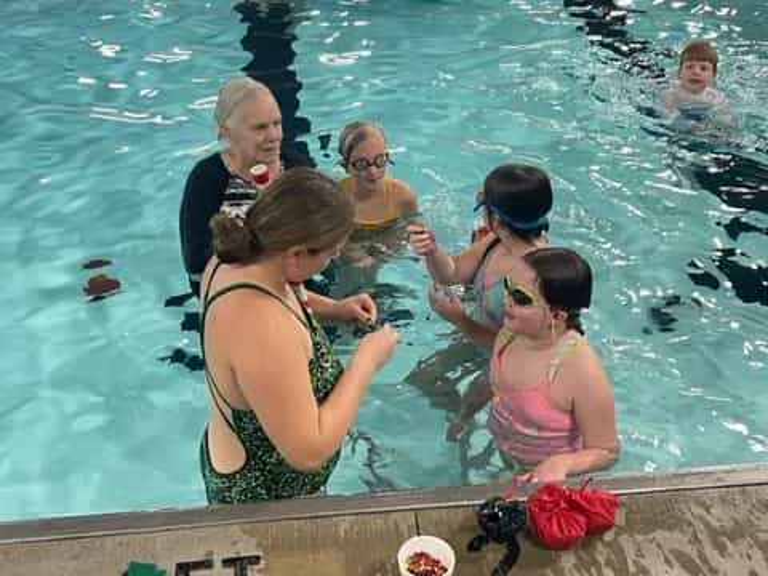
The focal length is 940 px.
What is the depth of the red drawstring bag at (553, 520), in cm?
281.2
